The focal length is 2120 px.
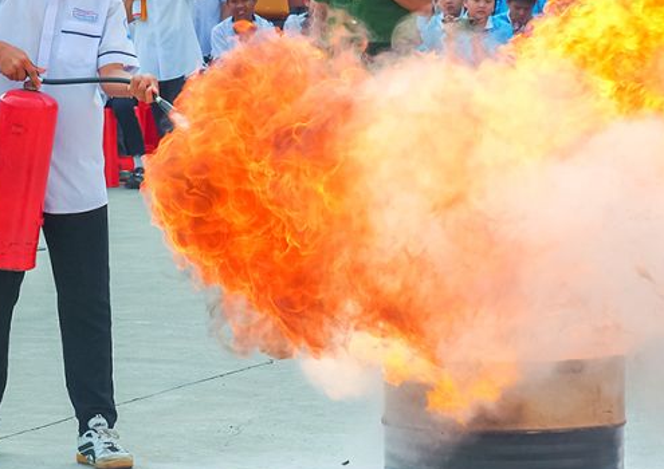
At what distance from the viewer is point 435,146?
516 centimetres

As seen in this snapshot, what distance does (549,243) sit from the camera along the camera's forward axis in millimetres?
5066

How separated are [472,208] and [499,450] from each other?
60cm

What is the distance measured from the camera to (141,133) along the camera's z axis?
1525 cm

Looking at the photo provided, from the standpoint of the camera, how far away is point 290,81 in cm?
544

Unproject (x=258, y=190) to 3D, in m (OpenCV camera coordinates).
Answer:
(-0.19, -0.11, 5.37)

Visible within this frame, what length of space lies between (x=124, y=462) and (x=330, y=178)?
150 cm

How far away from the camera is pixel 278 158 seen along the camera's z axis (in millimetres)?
5335

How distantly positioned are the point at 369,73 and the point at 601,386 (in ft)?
3.33

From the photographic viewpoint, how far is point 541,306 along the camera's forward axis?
5.08 m

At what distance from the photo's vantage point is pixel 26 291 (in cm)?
1030

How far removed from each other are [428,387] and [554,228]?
0.51m

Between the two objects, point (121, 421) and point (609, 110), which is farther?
point (121, 421)

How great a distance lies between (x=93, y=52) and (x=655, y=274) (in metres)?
2.18

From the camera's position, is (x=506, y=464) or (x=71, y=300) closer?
(x=506, y=464)

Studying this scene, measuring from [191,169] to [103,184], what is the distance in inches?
45.3

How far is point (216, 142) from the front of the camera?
543 cm

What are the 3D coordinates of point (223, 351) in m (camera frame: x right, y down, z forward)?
(-0.44, 0.47, 8.55)

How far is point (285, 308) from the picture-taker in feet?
17.6

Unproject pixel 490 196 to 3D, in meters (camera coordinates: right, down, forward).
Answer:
(0.38, -0.09, 5.11)

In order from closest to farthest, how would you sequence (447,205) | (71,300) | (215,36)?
1. (447,205)
2. (71,300)
3. (215,36)

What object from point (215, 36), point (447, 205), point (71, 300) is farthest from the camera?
point (215, 36)

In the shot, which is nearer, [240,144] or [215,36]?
[240,144]
